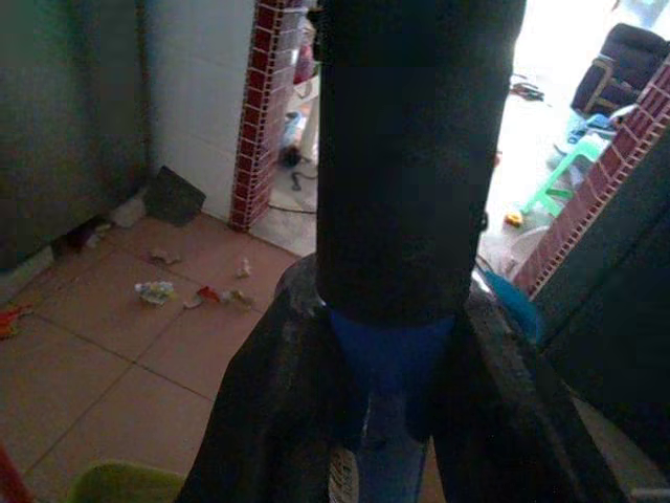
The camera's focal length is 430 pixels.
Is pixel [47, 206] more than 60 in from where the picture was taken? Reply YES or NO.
NO
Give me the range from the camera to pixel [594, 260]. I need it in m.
1.083 m
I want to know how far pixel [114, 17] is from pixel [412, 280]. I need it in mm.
1185 mm
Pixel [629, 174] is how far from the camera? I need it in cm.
97.1 cm
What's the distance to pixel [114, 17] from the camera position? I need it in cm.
97.8 cm
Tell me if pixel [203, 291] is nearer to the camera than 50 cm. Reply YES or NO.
NO
